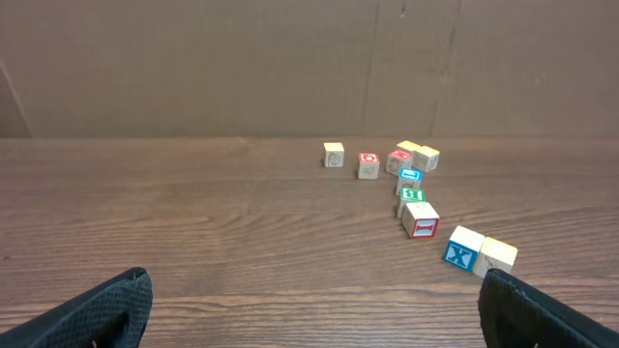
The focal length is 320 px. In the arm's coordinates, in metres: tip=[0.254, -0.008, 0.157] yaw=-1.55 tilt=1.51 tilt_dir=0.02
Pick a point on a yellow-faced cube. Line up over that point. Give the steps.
Yellow-faced cube: pixel (427, 155)
Where the gripper would land: below the image
Gap right in the image: about 0.188 m
Gap up in the image: about 0.379 m
Image right, in the arm's axes = (cos(yaw), sin(yaw)) = (cos(-1.55), sin(-1.55)) = (0.021, -1.000)
Image up, in the arm's axes = (-sin(yaw), cos(yaw)) = (1.000, 0.021)
Move = gap right * image right + gap up * image up = 0.188 * (0.021, -1.000) + 0.379 * (1.000, 0.021) = (0.383, -0.180) m
Target = tip + move = (0.254, -0.008) + (0.383, -0.180) = (0.637, -0.188) m
Distance to move = sqrt(0.383^2 + (-0.180)^2) = 0.423 m
Lined up to begin with (within 0.02 m)? 0.423 >= 0.02, so no
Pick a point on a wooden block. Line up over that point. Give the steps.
Wooden block: pixel (465, 243)
Where the gripper would land: below the image
Gap right in the image: about 0.164 m
Gap up in the image: about 0.177 m
Image right, in the arm's axes = (cos(yaw), sin(yaw)) = (cos(-1.55), sin(-1.55)) = (0.021, -1.000)
Image up, in the arm's axes = (-sin(yaw), cos(yaw)) = (1.000, 0.021)
Move = gap right * image right + gap up * image up = 0.164 * (0.021, -1.000) + 0.177 * (1.000, 0.021) = (0.180, -0.160) m
Target = tip + move = (0.254, -0.008) + (0.180, -0.160) = (0.434, -0.168) m
Distance to move = sqrt(0.180^2 + (-0.160)^2) = 0.241 m
Lined up to begin with (within 0.02 m)? 0.241 >= 0.02, so no
